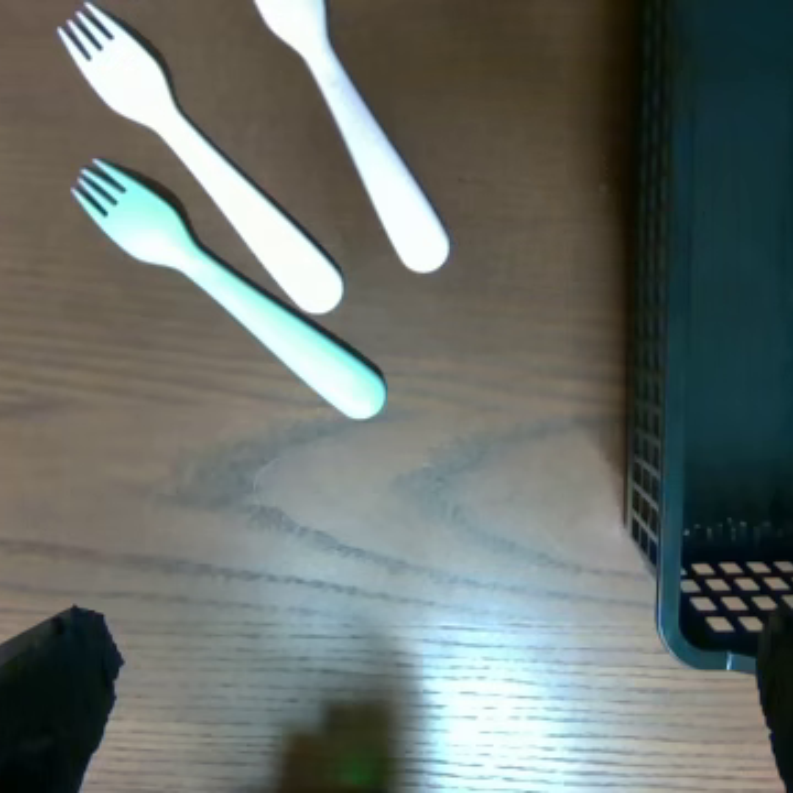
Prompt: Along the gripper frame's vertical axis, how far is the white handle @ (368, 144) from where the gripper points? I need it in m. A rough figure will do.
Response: 0.04 m up

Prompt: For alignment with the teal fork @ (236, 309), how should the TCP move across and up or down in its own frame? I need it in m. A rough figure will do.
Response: 0.08 m left; 0.03 m down

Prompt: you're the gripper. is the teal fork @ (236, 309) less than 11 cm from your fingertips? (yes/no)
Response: no

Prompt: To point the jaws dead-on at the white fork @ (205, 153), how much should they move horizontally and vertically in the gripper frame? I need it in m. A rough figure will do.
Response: 0.09 m left; 0.03 m up

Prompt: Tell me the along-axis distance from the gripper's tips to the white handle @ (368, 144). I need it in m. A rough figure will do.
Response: 0.25 m

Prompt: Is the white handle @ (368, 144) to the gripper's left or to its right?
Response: left

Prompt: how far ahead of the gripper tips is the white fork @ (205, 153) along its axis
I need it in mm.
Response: 242 mm

